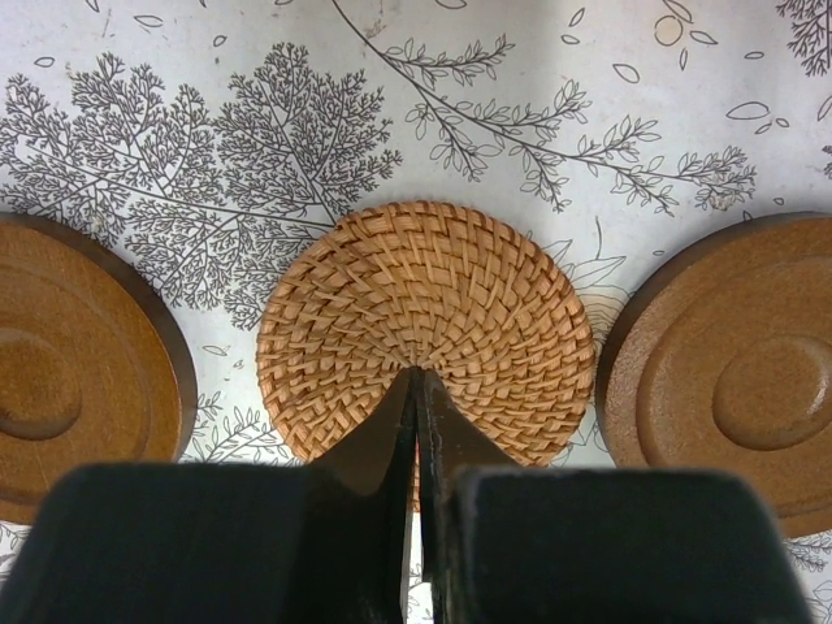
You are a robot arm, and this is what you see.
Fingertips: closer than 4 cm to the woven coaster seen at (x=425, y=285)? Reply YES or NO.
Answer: YES
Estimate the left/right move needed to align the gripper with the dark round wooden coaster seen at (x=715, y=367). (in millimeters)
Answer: right 91 mm
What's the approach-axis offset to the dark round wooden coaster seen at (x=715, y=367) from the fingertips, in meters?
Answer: 0.006 m
